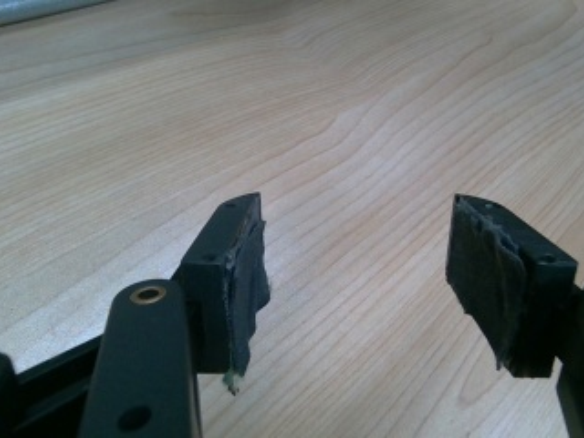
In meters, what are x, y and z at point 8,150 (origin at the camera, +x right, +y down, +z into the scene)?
(-0.106, -0.026, 0.155)

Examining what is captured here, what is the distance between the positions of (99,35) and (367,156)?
139 mm

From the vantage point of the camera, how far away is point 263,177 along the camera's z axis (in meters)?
0.174

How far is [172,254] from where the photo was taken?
150mm

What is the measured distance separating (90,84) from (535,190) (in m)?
0.227

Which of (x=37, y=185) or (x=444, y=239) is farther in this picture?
(x=444, y=239)

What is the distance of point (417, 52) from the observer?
0.241 metres

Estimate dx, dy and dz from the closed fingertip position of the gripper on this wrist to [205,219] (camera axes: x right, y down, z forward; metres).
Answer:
(-0.051, -0.002, 0.049)

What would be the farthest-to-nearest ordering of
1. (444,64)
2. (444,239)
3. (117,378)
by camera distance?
(444,64) > (444,239) > (117,378)

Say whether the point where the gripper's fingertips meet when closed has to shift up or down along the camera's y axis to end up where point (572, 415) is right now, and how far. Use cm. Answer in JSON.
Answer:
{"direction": "down", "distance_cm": 3.2}

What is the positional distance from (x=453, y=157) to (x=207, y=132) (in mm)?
127

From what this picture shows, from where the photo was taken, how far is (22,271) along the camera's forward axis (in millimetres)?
137

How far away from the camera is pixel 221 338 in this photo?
7.7 cm

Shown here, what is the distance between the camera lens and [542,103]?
9.75 inches

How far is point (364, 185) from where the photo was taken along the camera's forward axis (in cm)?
18.4

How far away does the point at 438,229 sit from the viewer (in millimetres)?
182

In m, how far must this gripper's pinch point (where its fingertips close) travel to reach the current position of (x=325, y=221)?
0.060

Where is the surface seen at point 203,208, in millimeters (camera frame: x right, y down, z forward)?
(-35, -4, 161)

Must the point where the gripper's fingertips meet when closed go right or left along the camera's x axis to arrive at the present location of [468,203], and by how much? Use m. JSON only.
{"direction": "right", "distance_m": 0.025}

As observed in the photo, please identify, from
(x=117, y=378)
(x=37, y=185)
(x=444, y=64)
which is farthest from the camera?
(x=444, y=64)

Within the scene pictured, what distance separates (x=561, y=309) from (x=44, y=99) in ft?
0.632

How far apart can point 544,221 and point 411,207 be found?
7.8 cm

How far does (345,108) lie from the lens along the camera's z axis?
205 mm

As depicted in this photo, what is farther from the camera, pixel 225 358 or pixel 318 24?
pixel 318 24

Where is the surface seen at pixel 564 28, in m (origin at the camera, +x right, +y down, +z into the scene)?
(0.218, -0.153, 0.300)

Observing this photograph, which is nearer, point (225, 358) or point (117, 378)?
point (117, 378)

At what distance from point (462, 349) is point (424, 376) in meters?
0.022
